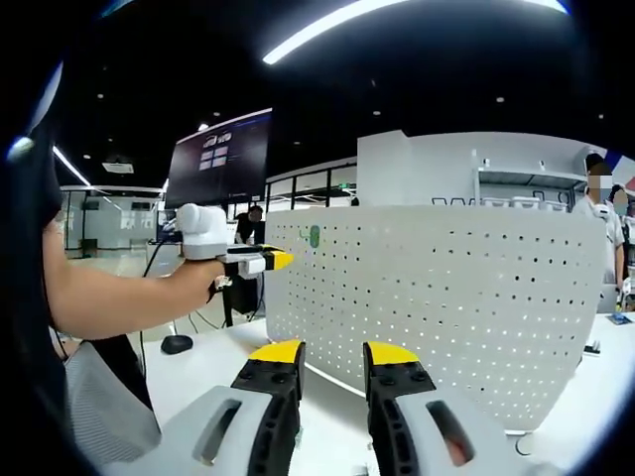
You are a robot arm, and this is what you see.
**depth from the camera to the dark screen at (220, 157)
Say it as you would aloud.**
Sixty-eight centimetres.

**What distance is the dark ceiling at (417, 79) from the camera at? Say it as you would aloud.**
One hundred fifty-six centimetres.

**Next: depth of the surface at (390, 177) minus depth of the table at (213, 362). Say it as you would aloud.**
Two hundred forty centimetres.

